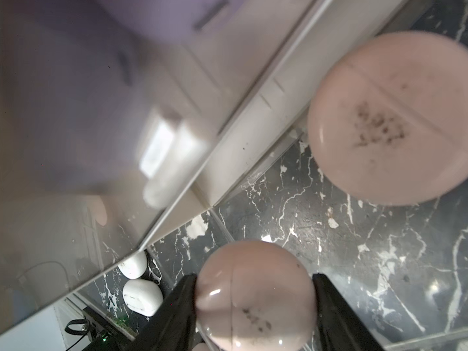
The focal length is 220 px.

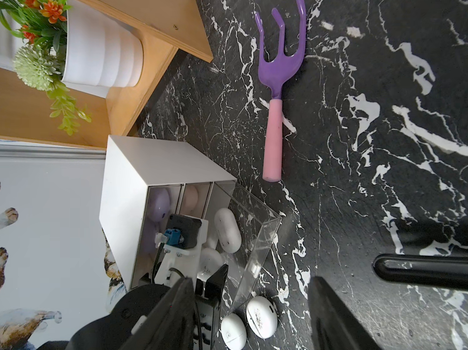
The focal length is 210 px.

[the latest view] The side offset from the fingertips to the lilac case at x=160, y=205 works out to 12.5 centimeters left.
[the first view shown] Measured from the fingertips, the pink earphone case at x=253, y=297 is 2.1 centimeters away.
